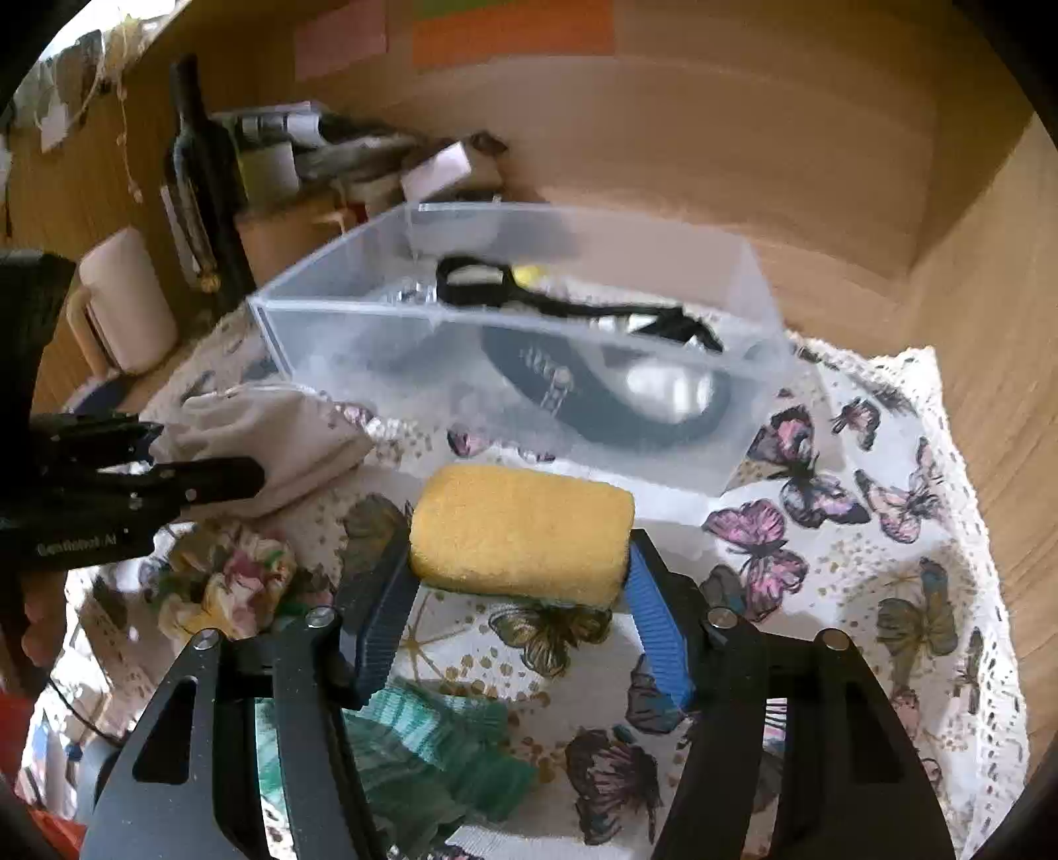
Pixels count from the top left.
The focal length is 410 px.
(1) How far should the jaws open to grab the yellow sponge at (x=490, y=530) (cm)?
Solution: 3.6 cm
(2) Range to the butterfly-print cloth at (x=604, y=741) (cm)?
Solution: 10.2 cm
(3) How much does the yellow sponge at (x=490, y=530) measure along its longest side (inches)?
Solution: 2.3 in
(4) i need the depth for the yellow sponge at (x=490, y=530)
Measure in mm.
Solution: 104 mm
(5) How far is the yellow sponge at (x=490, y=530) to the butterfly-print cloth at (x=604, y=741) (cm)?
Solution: 8.1 cm
